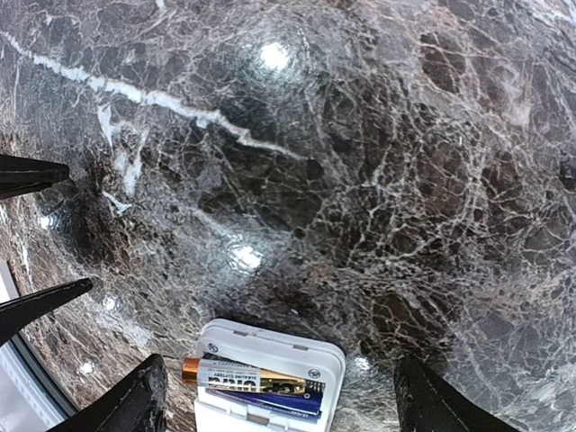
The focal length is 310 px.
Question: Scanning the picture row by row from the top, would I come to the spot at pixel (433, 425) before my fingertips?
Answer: No.

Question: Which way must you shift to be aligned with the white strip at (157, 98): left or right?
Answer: Pretty sure it's left.

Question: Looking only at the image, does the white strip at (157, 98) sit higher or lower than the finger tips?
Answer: In the image, the white strip at (157, 98) appears higher than the finger tips.

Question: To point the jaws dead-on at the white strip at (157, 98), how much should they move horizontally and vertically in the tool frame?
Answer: Shift 4.7 cm left and 8.2 cm up.

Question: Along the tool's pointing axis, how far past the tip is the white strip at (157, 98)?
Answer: Around 5.2 cm forward.

